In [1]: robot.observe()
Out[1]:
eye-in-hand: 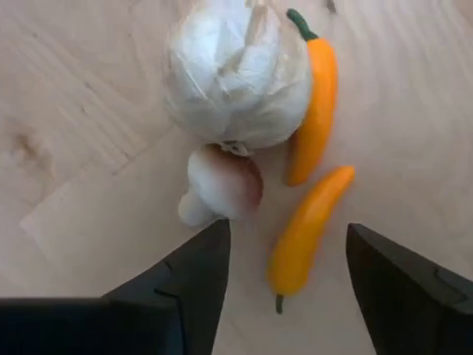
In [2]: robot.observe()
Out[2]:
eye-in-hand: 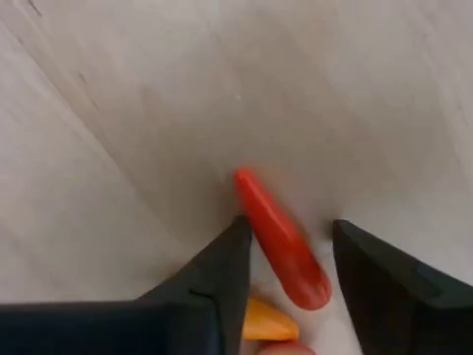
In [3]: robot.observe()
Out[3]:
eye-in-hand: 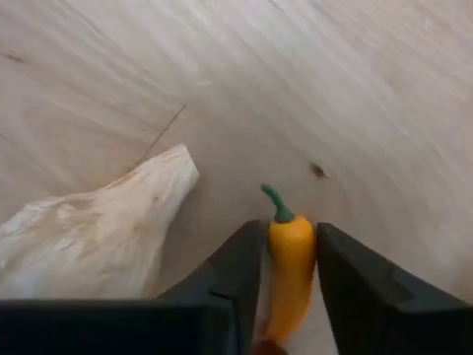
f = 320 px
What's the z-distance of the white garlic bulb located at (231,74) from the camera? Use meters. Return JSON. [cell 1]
{"result_m": 0.076}
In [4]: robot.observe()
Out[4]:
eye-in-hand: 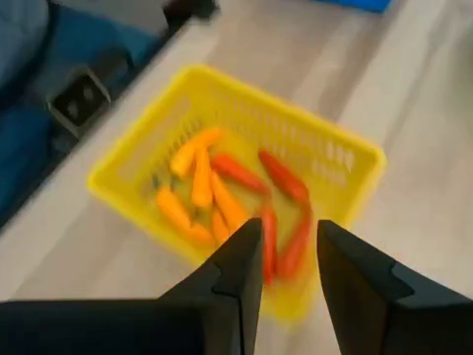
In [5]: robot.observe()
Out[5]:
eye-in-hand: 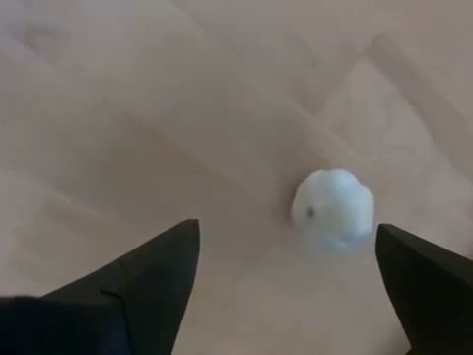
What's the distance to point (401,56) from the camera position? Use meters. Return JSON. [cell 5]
{"result_m": 0.144}
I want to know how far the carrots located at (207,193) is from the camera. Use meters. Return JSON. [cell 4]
{"result_m": 0.232}
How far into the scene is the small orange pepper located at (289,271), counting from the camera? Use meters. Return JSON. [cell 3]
{"result_m": 0.101}
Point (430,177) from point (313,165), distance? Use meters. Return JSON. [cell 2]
{"result_m": 0.039}
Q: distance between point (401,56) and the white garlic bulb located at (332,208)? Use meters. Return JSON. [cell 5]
{"result_m": 0.079}
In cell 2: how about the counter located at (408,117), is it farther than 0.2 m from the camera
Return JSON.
{"result": false}
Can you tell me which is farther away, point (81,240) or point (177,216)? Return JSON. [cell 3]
{"result": "point (177,216)"}
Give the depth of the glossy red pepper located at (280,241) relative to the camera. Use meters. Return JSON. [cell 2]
{"result_m": 0.099}
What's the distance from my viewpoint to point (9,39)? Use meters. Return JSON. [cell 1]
{"result_m": 0.131}
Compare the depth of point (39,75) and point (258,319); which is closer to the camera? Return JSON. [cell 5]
{"result": "point (39,75)"}
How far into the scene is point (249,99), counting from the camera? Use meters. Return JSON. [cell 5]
{"result_m": 0.144}
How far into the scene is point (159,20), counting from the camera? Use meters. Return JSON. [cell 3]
{"result_m": 0.096}
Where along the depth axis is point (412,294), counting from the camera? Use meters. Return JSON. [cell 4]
{"result_m": 0.058}
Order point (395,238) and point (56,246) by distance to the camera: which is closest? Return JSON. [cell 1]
{"result": "point (395,238)"}
